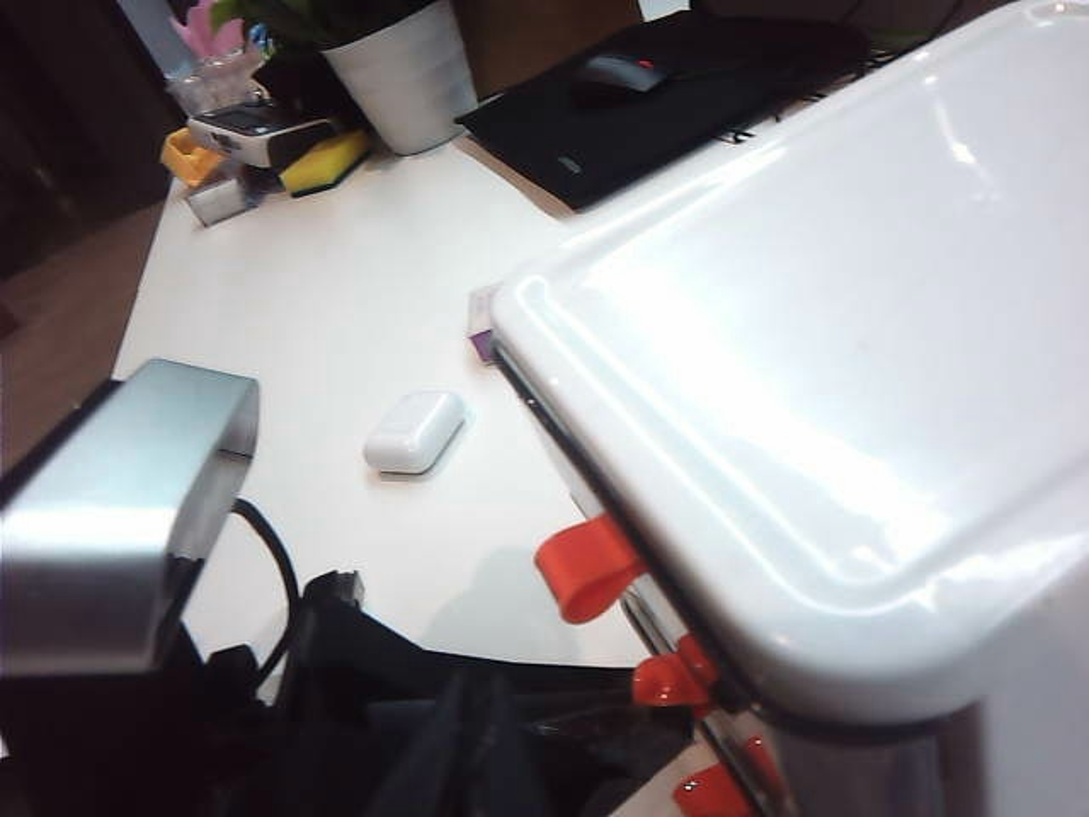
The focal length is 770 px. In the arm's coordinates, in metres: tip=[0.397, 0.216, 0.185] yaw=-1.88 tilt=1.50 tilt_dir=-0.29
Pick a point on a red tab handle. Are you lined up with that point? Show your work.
Red tab handle: at (587, 562)
Where the gripper would land if lowered vertically: (481, 707)
Offset right in the picture ≈ 0.007 m
Offset up in the picture ≈ 0.042 m
Picture right, in the arm's axes = (cos(yaw), sin(yaw)) = (cos(-1.88), sin(-1.88)) = (-0.304, -0.953)
Picture up, in the arm's axes = (-sin(yaw), cos(yaw)) = (0.953, -0.304)
Move = offset right × picture right + offset up × picture up = 0.007 × (-0.304, -0.953) + 0.042 × (0.953, -0.304) = (0.038, -0.019) m
Target = tip + move = (0.397, 0.216) + (0.038, -0.019) = (0.435, 0.197) m
Length of the move = √(0.038² + (-0.019)²) = 0.042 m
Lined up (within 0.02 m)? 0.042 ≥ 0.02, so no
